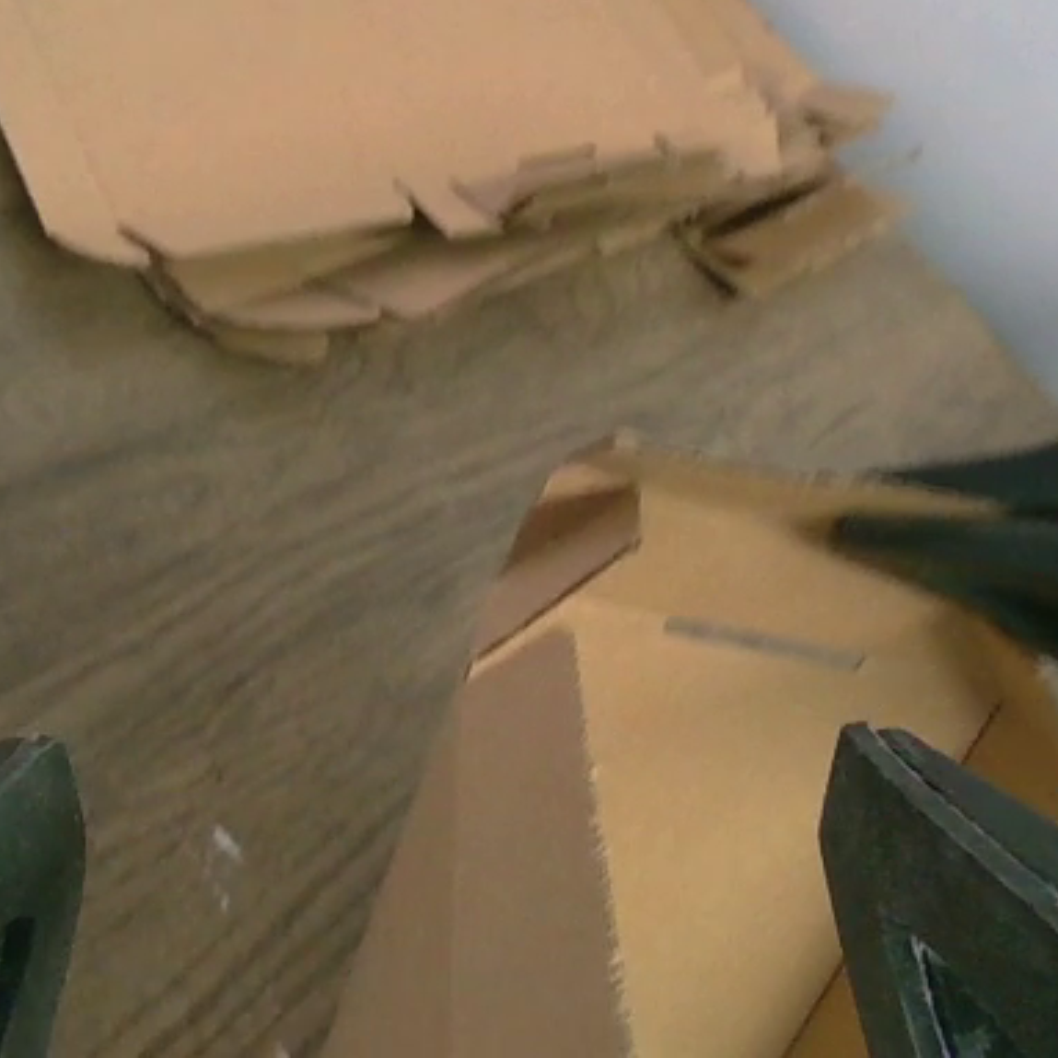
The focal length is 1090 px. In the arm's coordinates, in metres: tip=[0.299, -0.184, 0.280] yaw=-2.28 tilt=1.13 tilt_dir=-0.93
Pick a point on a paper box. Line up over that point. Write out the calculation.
Paper box: at (691, 766)
Where the gripper would land: below the image
Error right in the image ≈ 0.116 m
Error up in the image ≈ 0.056 m
Image right, in the arm's axes = (cos(yaw), sin(yaw)) = (cos(-2.28), sin(-2.28)) = (-0.651, -0.759)
Image up, in the arm's axes = (-sin(yaw), cos(yaw)) = (0.759, -0.651)
Move = error right × image right + error up × image up = 0.116 × (-0.651, -0.759) + 0.056 × (0.759, -0.651) = (-0.033, -0.125) m
Goal = tip + move = (0.299, -0.184) + (-0.033, -0.125) = (0.266, -0.309) m
Distance to move = √((-0.033)² + (-0.125)²) = 0.129 m
Lined up already (within 0.02 m)? 0.129 ≥ 0.02, so no
